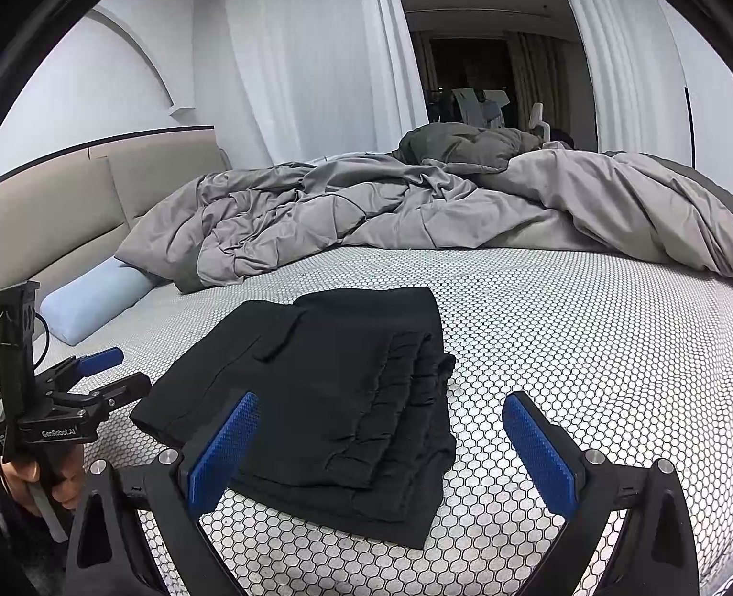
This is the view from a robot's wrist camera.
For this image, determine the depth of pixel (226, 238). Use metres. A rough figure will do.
0.76m
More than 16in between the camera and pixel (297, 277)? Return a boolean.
True
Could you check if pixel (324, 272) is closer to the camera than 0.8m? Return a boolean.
True
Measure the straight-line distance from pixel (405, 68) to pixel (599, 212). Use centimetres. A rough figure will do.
148cm
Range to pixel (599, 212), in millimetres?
423mm
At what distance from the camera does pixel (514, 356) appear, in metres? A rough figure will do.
0.28m
